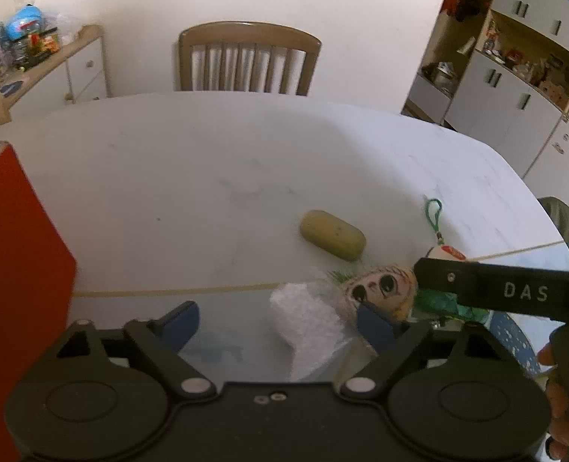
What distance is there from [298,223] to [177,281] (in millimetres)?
104

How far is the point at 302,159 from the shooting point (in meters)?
0.28

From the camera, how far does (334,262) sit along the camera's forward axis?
0.21 m

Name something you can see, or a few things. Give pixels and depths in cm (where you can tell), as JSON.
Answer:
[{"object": "crumpled white plastic bag", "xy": [308, 322], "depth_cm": 14.6}, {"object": "red box", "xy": [19, 254]}]

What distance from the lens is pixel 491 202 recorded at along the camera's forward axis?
1.045 ft

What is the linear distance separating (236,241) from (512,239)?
344 mm

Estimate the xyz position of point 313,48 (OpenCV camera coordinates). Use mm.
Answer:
(95, -578, 745)

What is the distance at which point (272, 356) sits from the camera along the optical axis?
0.503 feet

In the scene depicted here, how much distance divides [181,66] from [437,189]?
0.80m

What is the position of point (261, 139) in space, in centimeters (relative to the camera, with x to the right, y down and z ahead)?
(-2.5, -10.0, 29.2)

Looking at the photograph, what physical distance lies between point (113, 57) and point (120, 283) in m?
0.99

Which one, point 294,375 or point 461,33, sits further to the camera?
point 461,33

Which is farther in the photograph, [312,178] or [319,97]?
[319,97]

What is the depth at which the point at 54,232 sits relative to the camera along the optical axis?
129 mm

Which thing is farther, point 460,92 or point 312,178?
point 460,92

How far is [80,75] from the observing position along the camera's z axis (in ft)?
1.79

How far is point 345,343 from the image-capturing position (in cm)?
15.2

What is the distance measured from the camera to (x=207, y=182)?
23.6 cm
